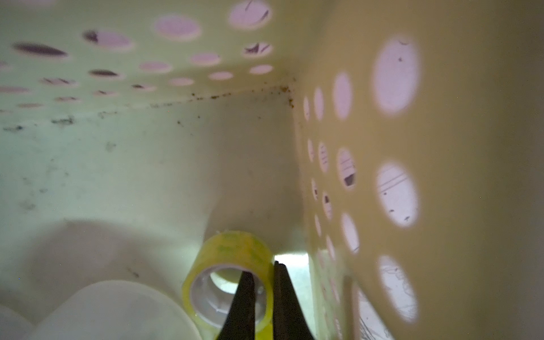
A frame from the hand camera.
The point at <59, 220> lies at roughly 4.2 inches from the camera.
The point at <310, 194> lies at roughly 3.7 inches from the camera.
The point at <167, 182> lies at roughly 4.0 inches from the camera.
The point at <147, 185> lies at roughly 4.0 inches from the camera.
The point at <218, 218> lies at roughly 4.1 inches from the camera.
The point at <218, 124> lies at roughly 3.7 inches from the camera.
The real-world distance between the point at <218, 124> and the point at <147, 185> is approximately 1.9 inches.
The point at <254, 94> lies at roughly 3.6 inches from the camera.
